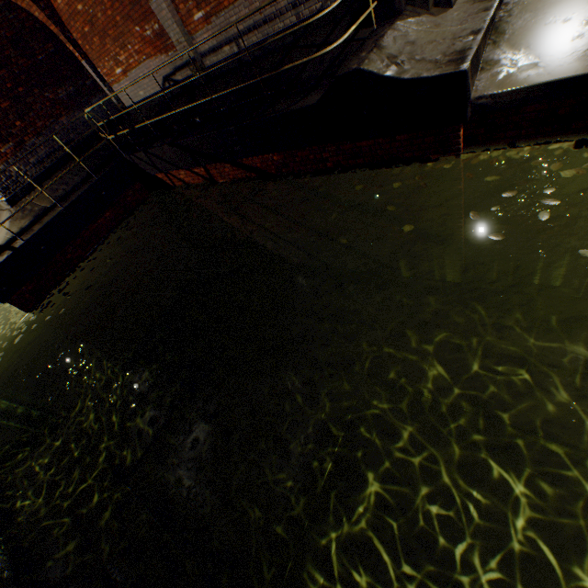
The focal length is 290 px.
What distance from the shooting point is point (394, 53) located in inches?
164

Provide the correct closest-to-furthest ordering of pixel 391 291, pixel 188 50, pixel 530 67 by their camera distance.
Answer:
pixel 530 67
pixel 188 50
pixel 391 291

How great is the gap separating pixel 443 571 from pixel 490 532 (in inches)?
38.7

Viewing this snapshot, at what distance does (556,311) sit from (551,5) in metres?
4.70

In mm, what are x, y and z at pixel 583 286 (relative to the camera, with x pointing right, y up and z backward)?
(5030, 136, -5102)

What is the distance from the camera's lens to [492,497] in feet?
16.5

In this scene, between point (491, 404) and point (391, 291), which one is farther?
point (391, 291)

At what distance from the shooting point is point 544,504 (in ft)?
15.4

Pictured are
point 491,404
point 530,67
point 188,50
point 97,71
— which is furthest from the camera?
point 97,71

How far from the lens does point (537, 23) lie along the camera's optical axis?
12.4ft

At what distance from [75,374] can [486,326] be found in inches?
556

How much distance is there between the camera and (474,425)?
5.58 m

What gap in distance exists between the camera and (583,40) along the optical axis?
3.34 m

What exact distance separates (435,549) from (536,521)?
5.35 feet

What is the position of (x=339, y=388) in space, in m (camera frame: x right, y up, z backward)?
(1.11, -2.30, -7.17)

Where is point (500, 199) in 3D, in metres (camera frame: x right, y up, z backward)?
(3.35, 1.53, -4.78)

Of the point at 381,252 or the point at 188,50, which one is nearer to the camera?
the point at 188,50

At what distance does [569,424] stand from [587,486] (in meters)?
0.89

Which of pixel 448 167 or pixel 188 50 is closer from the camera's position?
pixel 448 167

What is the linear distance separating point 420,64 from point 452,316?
4.76 m

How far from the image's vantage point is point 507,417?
5363mm

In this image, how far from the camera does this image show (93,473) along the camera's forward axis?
27.9ft

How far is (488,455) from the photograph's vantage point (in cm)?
530
